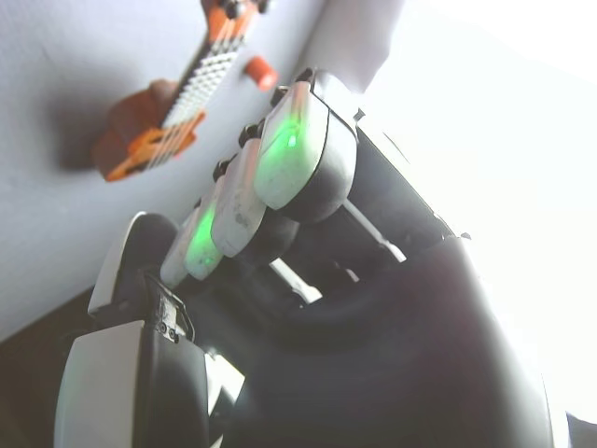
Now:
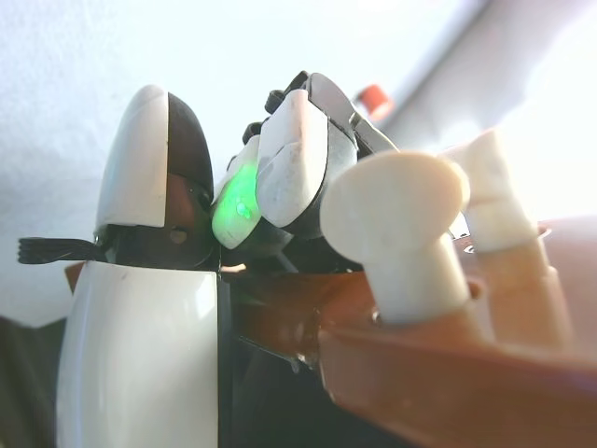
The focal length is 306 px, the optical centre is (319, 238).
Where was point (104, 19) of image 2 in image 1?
out of view
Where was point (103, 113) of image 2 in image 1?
out of view
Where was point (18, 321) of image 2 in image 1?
out of view
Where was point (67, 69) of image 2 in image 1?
out of view
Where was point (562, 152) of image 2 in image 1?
[421, 101]
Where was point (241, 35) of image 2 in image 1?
[106, 37]
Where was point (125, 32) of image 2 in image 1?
out of view
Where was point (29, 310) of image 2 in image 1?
out of view
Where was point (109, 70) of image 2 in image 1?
out of view
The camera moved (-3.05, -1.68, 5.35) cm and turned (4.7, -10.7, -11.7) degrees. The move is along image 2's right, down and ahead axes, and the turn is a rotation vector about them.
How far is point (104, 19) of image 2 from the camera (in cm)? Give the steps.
Same point in image 1: out of view, so can't triangulate
Depth by eye ≈ 17.5 cm
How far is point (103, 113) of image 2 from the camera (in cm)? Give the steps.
Same point in image 1: out of view, so can't triangulate
Depth by eye ≈ 22.7 cm
